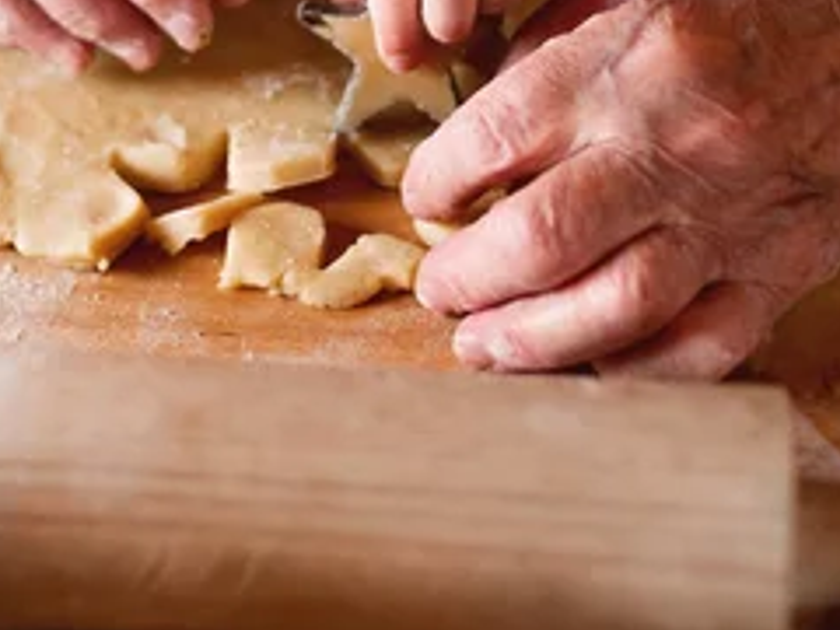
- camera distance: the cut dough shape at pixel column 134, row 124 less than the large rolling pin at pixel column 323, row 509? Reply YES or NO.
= NO
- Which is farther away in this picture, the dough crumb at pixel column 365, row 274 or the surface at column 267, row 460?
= dough crumb at pixel column 365, row 274
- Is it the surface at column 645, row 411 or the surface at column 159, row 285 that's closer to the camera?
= surface at column 645, row 411
